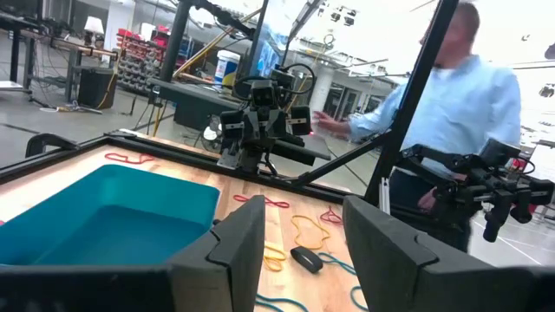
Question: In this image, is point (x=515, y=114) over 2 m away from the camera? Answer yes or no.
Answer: no

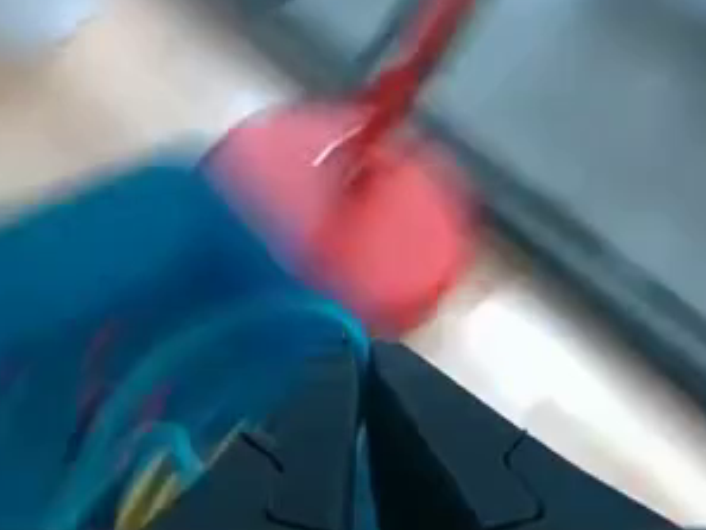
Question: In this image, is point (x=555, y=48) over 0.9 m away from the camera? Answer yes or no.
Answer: yes

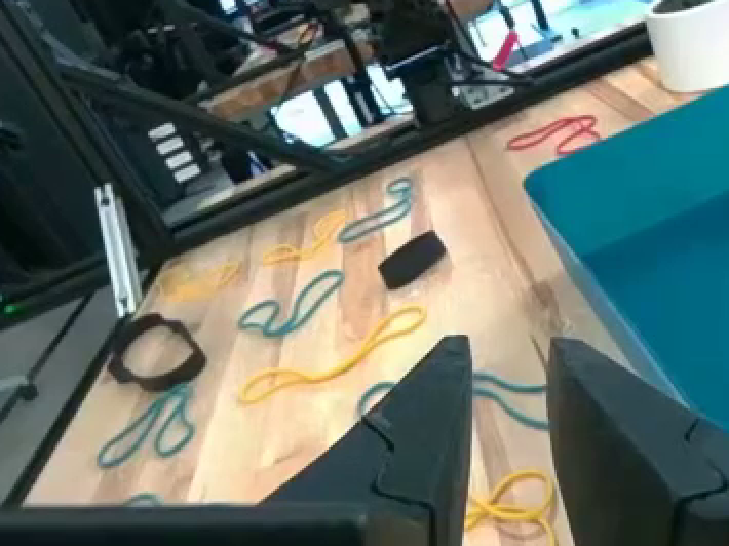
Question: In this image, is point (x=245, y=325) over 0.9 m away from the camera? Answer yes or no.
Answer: no

